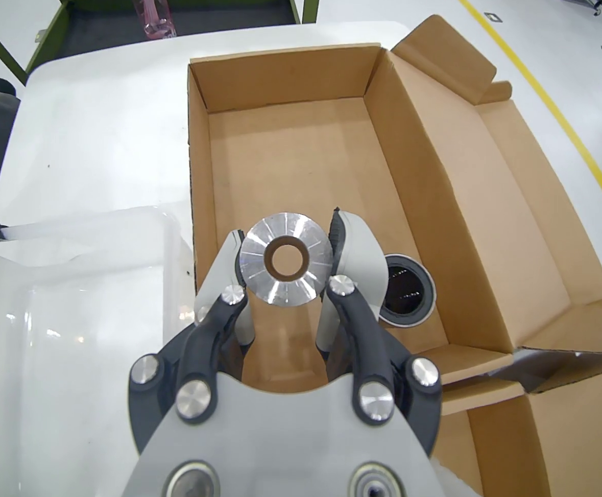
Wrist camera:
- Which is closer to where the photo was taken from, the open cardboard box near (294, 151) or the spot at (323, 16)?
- the open cardboard box near (294, 151)
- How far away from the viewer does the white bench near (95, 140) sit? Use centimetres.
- ~27.7 centimetres
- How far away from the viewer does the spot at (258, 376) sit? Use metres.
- ~0.216 metres
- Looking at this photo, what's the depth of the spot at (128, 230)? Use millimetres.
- ~166 millimetres
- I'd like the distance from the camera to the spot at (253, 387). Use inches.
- ~8.3 inches
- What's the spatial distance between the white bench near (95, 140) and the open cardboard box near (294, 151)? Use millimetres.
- ~245 millimetres
